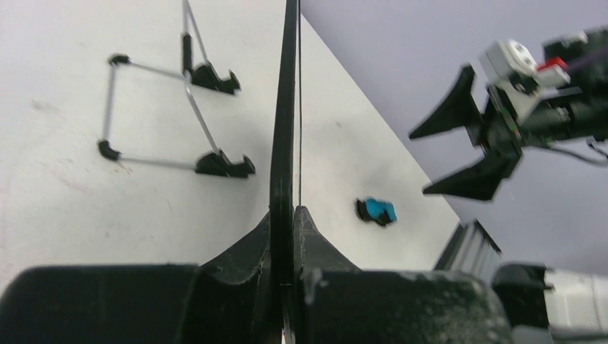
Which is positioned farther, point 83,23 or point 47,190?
point 83,23

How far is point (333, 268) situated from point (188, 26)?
544 mm

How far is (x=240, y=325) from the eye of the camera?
2.10 inches

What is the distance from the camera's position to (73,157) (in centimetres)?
30.3

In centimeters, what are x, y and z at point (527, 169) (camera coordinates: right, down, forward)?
(46.9, -1.3, 63.9)

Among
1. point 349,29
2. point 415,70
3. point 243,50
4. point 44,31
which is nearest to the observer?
point 44,31

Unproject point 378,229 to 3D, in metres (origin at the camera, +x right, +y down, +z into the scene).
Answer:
(0.128, 0.090, 0.518)

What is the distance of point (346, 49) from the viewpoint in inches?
31.07

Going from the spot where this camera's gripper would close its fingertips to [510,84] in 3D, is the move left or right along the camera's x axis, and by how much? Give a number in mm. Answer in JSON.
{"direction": "right", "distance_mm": 215}

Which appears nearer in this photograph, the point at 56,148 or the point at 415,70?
the point at 56,148

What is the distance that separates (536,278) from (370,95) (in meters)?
0.53

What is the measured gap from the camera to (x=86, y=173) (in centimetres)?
30.2

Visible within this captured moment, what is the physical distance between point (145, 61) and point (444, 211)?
2.084ft

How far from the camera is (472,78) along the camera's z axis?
0.37 metres

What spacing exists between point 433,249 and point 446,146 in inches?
10.32

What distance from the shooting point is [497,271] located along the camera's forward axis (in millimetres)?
458

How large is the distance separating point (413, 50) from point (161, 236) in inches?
25.44

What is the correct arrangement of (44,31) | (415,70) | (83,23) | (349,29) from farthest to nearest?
(349,29)
(415,70)
(83,23)
(44,31)

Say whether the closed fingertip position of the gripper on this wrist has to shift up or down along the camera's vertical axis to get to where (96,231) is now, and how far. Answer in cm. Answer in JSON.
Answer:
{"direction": "down", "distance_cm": 3.4}

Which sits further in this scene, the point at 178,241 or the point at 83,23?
the point at 83,23

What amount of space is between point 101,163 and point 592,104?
51.0 cm

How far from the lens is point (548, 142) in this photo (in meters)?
0.34

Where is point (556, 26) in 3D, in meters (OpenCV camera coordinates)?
(0.447, -0.263, 0.539)

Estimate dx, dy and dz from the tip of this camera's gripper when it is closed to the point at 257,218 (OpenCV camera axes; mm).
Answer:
(-51, 37, 242)

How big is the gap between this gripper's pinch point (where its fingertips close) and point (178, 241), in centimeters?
21.6

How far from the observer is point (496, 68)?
305 mm

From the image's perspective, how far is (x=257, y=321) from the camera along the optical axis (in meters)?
0.06
